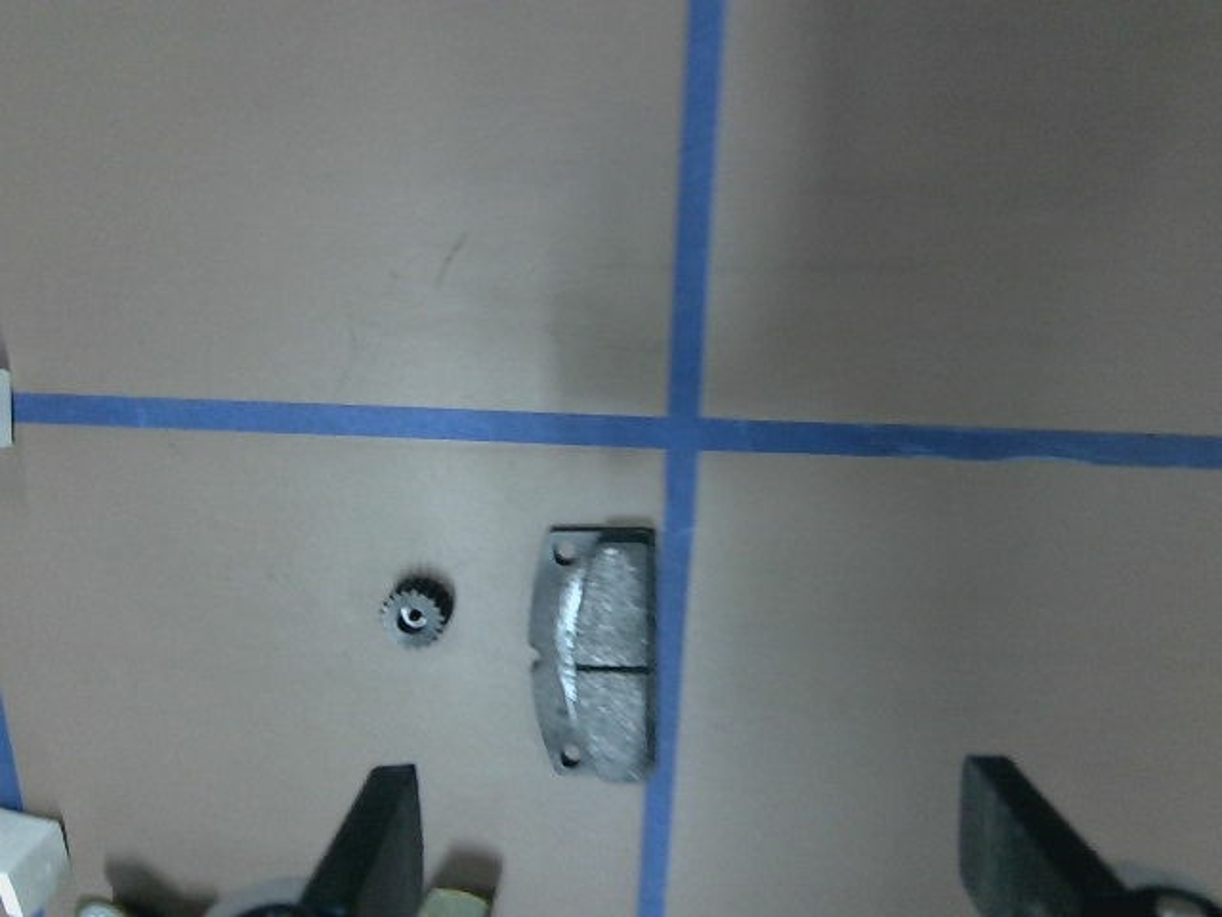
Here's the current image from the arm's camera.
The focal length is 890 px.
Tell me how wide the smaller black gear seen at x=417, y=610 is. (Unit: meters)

Around 0.020 meters, I'd say.

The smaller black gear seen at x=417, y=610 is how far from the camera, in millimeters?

Somewhere near 289 millimeters.

